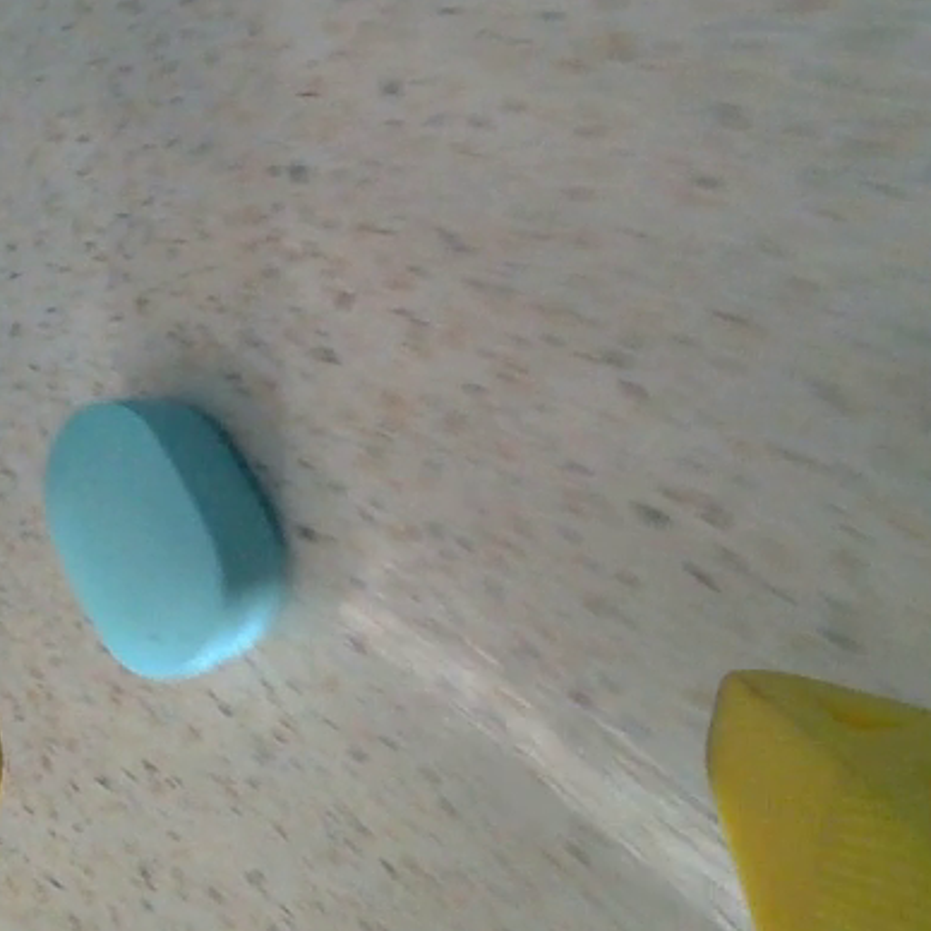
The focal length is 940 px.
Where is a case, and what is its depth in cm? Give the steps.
Pixel: (161, 538)
Edges: (105, 402), (224, 659)
Size in the image = √((224 − 105)² + (659 − 402)²) = 283 px
Physical size ≈ 5.7 cm
Distance from the camera = focal length × physical size / size in the image = 940 × 5.7 / 283 = 18.9 cm
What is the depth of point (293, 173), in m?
0.195
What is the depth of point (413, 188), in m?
0.179
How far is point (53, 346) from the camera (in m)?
0.238
